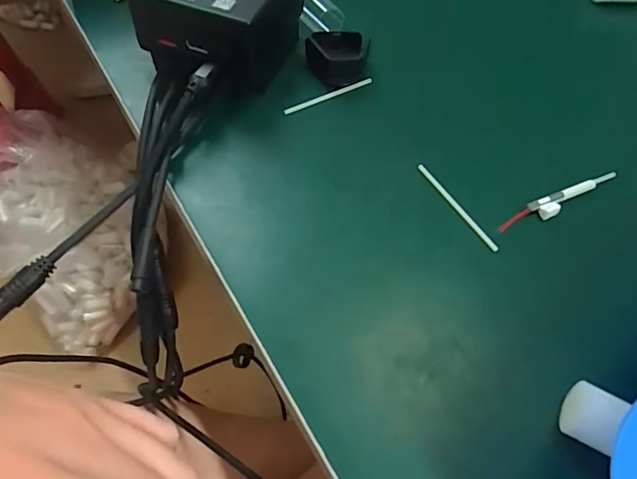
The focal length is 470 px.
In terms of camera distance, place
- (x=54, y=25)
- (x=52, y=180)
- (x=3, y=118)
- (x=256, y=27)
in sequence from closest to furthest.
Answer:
(x=256, y=27) → (x=3, y=118) → (x=52, y=180) → (x=54, y=25)

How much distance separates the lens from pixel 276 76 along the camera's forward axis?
11.27 inches

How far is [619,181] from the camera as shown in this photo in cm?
25.3

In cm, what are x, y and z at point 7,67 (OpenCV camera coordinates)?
(-71.1, -39.4, 106.9)

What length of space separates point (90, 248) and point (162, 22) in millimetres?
685

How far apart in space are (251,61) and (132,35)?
0.460ft

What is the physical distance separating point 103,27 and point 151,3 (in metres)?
0.12

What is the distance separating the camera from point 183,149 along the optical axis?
250mm

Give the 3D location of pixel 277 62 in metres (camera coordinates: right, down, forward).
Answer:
(-0.025, -0.108, 0.286)

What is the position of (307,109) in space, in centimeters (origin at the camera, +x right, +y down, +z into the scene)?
(-0.6, -7.6, 27.2)

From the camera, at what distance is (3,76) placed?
1.08 meters

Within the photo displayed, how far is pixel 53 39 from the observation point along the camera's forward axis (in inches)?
53.50

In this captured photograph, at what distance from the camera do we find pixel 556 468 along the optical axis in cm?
17.8

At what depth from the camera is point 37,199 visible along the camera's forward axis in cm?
93.3

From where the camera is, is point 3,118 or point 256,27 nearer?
point 256,27

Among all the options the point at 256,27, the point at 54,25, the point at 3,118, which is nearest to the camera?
the point at 256,27

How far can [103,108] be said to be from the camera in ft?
4.13

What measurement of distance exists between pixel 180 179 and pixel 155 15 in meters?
0.09

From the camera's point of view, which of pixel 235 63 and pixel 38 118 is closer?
pixel 235 63

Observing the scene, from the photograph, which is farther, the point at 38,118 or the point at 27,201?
the point at 27,201

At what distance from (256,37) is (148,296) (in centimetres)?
15.0

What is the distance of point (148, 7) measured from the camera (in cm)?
25.1

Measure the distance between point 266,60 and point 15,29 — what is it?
4.894 feet
